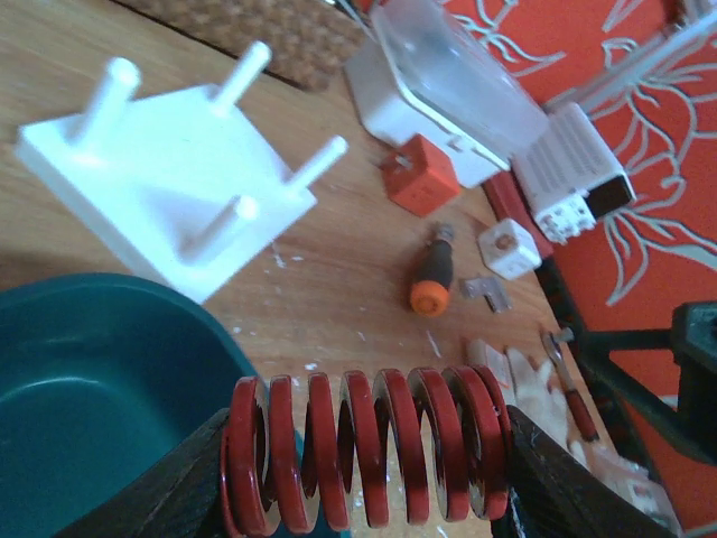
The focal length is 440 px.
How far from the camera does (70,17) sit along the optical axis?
0.283 m

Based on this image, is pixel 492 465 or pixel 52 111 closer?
pixel 492 465

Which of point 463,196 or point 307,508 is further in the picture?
point 463,196

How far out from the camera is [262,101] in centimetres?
39.9

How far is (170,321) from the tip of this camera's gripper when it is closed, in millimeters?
109

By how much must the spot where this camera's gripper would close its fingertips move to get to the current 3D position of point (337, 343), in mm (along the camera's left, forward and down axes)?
(21, 222, 16)

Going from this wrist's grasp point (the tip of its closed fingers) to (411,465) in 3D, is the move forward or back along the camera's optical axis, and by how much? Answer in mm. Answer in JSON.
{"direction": "back", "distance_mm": 22}

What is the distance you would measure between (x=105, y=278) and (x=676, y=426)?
258 millimetres

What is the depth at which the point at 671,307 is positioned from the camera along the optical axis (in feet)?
2.216

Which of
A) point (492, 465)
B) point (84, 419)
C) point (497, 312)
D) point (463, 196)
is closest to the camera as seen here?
point (492, 465)

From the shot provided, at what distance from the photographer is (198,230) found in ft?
0.843

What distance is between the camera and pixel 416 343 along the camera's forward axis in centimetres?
38.9

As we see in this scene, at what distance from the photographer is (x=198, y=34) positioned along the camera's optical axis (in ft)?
1.161

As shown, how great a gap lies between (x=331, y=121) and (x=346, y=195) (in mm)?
104

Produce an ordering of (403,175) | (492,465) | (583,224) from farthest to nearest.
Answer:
(583,224)
(403,175)
(492,465)

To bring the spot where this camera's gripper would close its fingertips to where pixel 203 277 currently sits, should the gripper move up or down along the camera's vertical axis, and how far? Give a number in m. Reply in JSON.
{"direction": "up", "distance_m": 0.032}

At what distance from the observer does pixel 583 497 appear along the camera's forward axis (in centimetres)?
6.0

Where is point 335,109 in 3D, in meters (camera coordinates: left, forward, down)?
(0.035, 0.496, -0.188)

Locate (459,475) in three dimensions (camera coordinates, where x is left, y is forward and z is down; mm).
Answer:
(-16, 76, 35)

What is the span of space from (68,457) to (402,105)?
444mm

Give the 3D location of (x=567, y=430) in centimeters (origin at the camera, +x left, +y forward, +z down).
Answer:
(-24.4, 52.5, 18.9)

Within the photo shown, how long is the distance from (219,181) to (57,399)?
0.160 metres

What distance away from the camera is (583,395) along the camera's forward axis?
0.624 meters

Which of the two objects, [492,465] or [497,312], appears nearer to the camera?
[492,465]

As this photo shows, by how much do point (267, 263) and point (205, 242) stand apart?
8.0 centimetres

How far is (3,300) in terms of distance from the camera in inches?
5.04

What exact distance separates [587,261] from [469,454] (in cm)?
80.2
